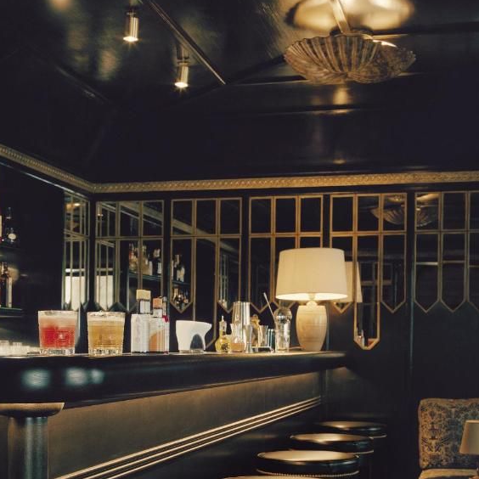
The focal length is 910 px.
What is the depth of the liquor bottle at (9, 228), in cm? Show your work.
Opposite edges: (9, 207), (11, 244)
Real span ~ 24.6 cm
Apparent span = sqrt((11 - 9)**2 + (244 - 207)**2) = 37 px
Distance = focal length * real span / apparent span = 910 * 24.6 / 37 = 605.0 cm
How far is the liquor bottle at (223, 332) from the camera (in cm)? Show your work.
Opposite edges: (222, 316), (222, 353)
Real span ~ 17.5 cm
Apparent span = 353 - 316 = 37 px
Distance = focal length * real span / apparent span = 910 * 17.5 / 37 = 430.4 cm
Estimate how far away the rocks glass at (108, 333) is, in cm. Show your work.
Opposite edges: (106, 311), (106, 356)
Real span ~ 12.3 cm
Apparent span = 356 - 311 = 45 px
Distance = focal length * real span / apparent span = 910 * 12.3 / 45 = 248.7 cm
